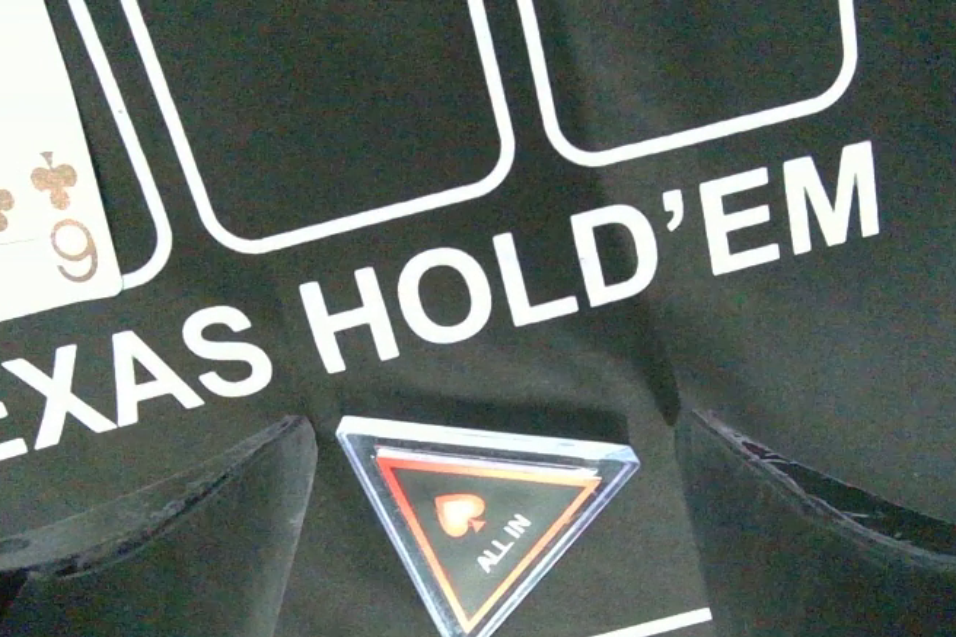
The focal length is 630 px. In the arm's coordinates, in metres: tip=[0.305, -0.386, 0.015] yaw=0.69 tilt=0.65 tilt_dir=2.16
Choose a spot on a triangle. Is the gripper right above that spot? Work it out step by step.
Triangle: pixel (486, 499)
Spot straight below the gripper: (489, 417)
Offset right in the image ≈ -0.001 m
Offset up in the image ≈ -0.017 m
Image right, in the arm's axes = (cos(yaw), sin(yaw)) = (cos(0.69), sin(0.69)) = (0.771, 0.637)
Image up, in the arm's axes = (-sin(yaw), cos(yaw)) = (-0.637, 0.771)
Move = offset right × image right + offset up × image up = -0.001 × (0.771, 0.637) + (-0.017) × (-0.637, 0.771) = (0.010, -0.014) m
Goal = tip + move = (0.305, -0.386) + (0.010, -0.014) = (0.315, -0.400) m
Length of the move = √(0.010² + (-0.014)²) = 0.017 m
Lined up (within 0.02 m)? 0.017 < 0.02, so yes
